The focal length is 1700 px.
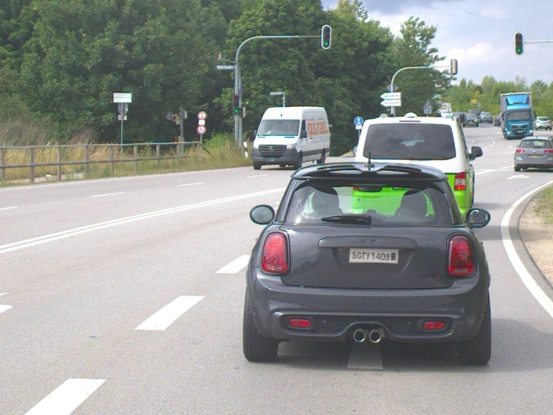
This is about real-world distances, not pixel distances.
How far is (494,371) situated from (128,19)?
67.7m

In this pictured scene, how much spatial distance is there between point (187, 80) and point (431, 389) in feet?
227

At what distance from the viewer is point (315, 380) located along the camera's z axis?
37.1 feet

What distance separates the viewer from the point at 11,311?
15302 mm

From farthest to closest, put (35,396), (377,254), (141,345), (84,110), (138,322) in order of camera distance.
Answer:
(84,110) → (138,322) → (141,345) → (377,254) → (35,396)

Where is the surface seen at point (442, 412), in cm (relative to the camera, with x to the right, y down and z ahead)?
(97, 119, 996)

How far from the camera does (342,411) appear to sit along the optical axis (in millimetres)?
10025

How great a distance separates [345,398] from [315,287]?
37.5 inches

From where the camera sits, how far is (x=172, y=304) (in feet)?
53.0

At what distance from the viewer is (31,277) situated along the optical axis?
62.1 feet

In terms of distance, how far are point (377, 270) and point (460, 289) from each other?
0.56 metres

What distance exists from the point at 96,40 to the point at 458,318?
67.8 m

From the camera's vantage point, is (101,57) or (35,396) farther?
(101,57)

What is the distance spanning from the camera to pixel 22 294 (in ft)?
55.4

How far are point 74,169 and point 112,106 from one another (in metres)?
20.1

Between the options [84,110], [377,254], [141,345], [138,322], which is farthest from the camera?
[84,110]

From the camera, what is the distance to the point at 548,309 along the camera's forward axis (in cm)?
1604

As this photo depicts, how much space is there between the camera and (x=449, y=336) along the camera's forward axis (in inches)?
443

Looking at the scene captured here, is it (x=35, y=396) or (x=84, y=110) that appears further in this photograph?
(x=84, y=110)

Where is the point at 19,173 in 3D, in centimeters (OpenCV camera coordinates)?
(-786, -104, 5229)

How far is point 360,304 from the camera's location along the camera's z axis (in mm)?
10933

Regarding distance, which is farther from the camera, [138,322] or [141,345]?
[138,322]

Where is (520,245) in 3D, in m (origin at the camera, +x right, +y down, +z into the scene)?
(3.61, 0.55, 25.12)
